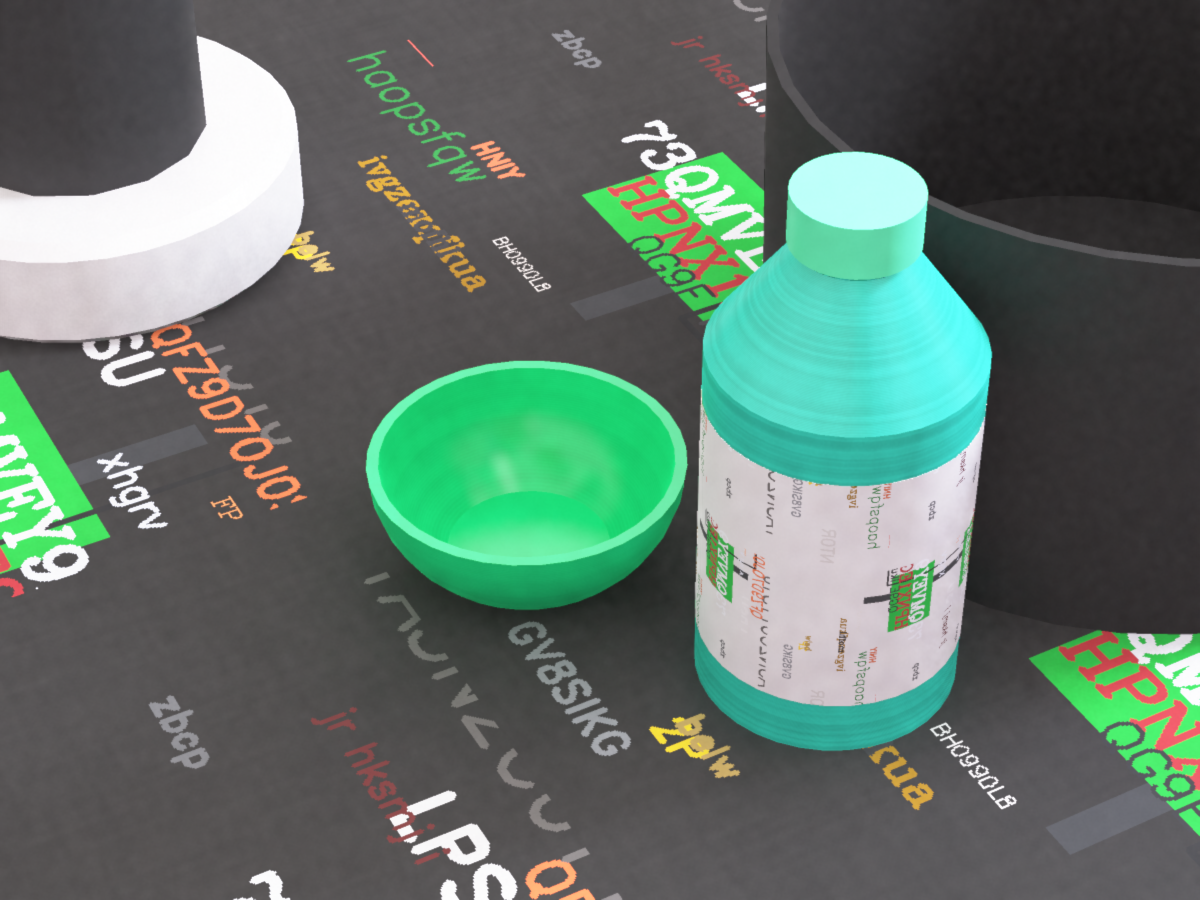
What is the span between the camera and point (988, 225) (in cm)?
60.5

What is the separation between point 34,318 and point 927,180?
0.265m

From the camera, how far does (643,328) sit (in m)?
0.767

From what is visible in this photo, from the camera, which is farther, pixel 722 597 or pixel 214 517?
pixel 214 517

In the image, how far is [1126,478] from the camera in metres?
0.635

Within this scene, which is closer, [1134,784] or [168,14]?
[1134,784]

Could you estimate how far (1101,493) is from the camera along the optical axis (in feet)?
2.099

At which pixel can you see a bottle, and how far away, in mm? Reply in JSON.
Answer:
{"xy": [838, 469], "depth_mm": 581}

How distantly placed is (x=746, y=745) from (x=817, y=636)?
0.040 m

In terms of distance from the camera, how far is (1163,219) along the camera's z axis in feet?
2.633

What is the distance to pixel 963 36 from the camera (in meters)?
0.771

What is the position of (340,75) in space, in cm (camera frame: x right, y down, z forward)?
(-8.5, -12.3, 87.5)

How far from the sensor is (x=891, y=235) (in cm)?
56.5

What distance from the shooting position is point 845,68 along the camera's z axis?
2.449ft

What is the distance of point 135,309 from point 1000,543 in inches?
10.15

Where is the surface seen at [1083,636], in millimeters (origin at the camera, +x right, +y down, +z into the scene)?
(121, 47, 667)

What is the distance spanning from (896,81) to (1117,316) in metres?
0.181

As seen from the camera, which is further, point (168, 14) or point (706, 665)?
point (168, 14)
